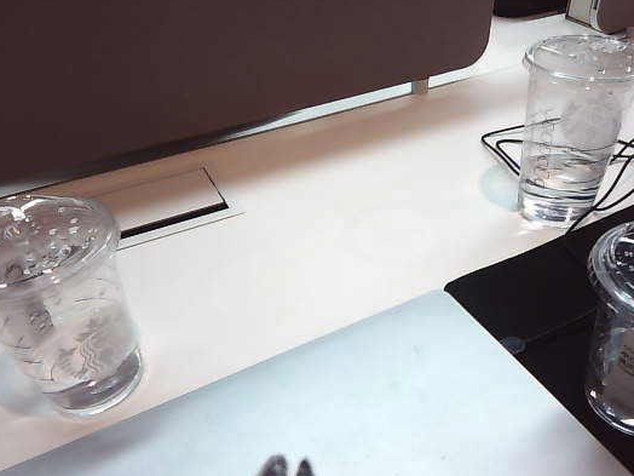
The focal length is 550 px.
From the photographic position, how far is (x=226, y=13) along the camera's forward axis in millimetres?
582

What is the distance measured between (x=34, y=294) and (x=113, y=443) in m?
0.101

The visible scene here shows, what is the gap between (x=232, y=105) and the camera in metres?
0.642

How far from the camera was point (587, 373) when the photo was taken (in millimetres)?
343

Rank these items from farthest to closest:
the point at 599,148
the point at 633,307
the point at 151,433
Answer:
the point at 599,148 > the point at 151,433 > the point at 633,307

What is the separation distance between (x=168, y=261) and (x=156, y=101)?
0.201 metres

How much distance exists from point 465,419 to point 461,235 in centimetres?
21.0

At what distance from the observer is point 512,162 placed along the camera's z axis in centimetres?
58.8

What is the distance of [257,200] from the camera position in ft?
1.858

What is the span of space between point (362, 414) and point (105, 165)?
451mm

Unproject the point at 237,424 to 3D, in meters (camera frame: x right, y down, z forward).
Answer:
(-0.048, 0.113, 0.332)

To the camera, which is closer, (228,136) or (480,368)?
(480,368)

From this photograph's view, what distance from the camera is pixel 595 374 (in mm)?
330

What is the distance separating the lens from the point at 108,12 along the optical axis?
53.6cm

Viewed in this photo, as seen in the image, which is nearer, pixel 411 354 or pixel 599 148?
pixel 411 354

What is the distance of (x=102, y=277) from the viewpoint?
1.072 feet

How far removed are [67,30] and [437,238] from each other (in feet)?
1.286

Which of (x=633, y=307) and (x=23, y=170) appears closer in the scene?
(x=633, y=307)

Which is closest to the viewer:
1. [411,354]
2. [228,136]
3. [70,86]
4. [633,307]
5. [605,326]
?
[633,307]

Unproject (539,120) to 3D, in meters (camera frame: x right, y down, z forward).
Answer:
(0.184, -0.097, 0.451)

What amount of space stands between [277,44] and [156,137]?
169 millimetres

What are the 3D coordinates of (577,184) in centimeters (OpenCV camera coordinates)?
(22.7, -4.6, 47.1)

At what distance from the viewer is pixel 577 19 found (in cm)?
92.5
